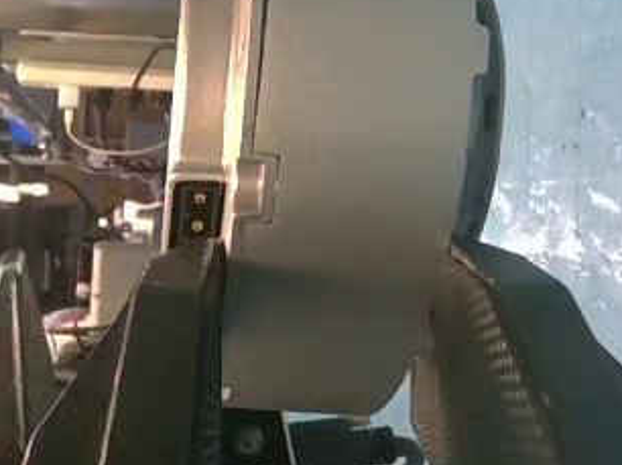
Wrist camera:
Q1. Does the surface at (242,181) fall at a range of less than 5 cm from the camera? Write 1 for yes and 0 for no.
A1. 0

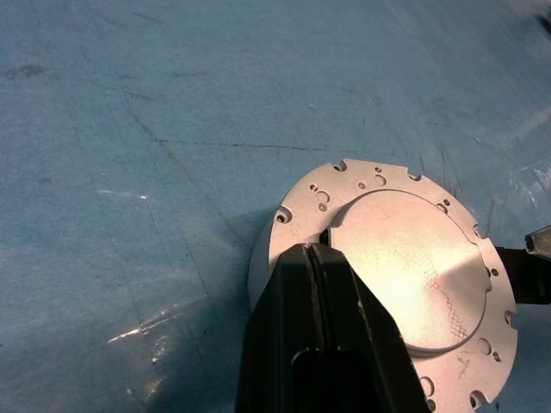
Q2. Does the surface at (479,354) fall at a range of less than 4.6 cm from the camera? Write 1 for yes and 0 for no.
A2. 0

